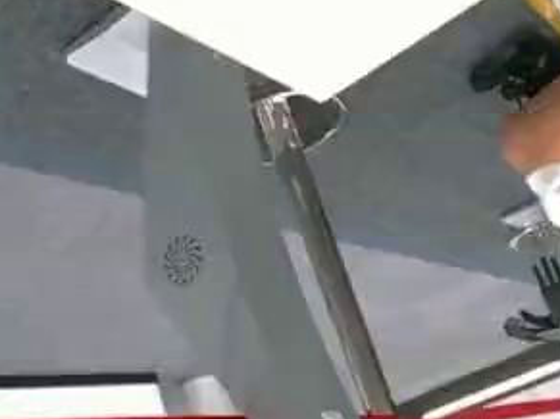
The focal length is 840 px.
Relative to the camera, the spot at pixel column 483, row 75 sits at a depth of 2.29m.
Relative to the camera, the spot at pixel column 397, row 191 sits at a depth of 2.82m.
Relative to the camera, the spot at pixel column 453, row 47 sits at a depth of 2.13m.
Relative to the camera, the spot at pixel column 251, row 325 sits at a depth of 1.40m.
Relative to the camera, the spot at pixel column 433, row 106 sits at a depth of 2.37m.
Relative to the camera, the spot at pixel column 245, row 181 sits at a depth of 1.55m.
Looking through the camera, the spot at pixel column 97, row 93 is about 1.93m away.
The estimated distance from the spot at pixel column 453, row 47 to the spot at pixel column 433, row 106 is 0.27m.
